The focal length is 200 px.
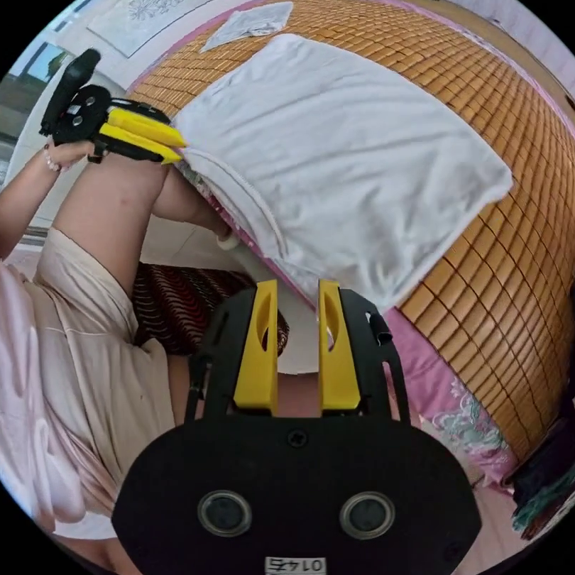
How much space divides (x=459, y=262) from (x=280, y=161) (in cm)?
29.7

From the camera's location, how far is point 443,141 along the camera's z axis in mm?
196

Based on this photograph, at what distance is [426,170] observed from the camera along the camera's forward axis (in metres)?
0.205

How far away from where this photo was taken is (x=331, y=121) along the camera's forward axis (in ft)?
0.772

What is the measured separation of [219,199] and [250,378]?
32.7cm

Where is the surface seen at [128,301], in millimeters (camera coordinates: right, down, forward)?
(-318, 28, 325)

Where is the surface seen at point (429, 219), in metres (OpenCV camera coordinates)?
(0.180, -0.086, 0.205)

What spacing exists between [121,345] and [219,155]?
349mm

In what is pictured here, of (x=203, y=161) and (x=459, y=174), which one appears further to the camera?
(x=203, y=161)

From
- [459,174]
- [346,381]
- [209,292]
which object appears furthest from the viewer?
[209,292]

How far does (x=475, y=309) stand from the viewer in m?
0.207

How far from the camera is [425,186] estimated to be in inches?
8.11

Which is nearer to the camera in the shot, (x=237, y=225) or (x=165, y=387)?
(x=165, y=387)

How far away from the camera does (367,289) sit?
0.735ft

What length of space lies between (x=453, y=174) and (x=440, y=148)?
0.160 ft

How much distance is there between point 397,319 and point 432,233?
121mm

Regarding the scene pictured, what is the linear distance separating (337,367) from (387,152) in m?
0.290

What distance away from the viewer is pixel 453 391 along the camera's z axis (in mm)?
222

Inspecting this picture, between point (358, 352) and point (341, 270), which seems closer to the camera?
point (358, 352)

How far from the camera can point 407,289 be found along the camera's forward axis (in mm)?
210

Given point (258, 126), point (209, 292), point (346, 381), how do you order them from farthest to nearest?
point (209, 292) > point (258, 126) > point (346, 381)

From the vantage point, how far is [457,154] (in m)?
0.192

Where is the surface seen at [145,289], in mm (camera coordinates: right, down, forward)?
(-329, 7, 396)
